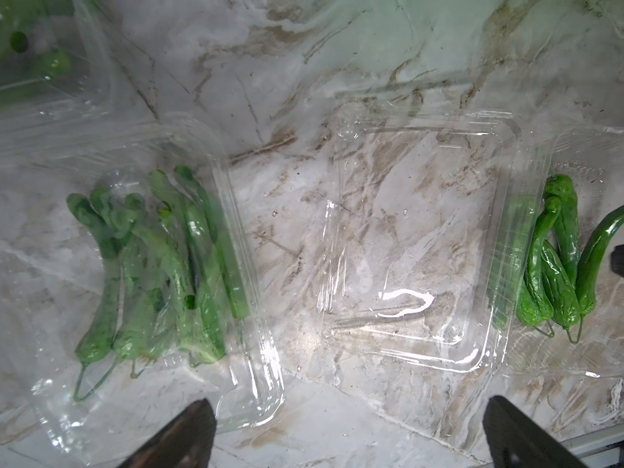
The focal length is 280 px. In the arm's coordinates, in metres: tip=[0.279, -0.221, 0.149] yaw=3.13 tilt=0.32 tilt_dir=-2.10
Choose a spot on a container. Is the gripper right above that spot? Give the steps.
Container: pixel (33, 270)
Spot straight below the gripper: (324, 285)
Offset right in the image ≈ -0.205 m
Offset up in the image ≈ 0.021 m
Image right, in the arm's axes = (cos(yaw), sin(yaw)) = (cos(3.13), sin(3.13)) = (-1.000, 0.012)
Image up, in the arm's axes = (-sin(yaw), cos(yaw)) = (-0.012, -1.000)
Move = offset right * image right + offset up * image up = -0.205 * (-1.000, 0.012) + 0.021 * (-0.012, -1.000) = (0.205, -0.023) m
New position = tip + move = (0.279, -0.221) + (0.205, -0.023) = (0.484, -0.244) m
Length of the move = sqrt(0.205^2 + (-0.023)^2) = 0.206 m
Lined up (within 0.02 m)? 0.206 >= 0.02, so no
